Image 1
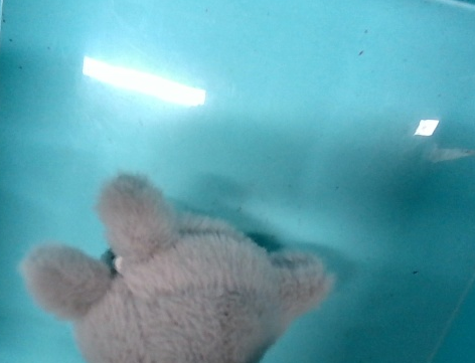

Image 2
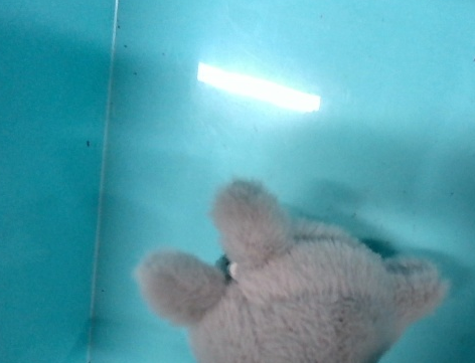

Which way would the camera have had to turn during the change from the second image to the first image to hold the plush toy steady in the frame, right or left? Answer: left
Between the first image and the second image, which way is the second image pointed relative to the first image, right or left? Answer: left
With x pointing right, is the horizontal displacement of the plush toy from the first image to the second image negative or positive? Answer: positive
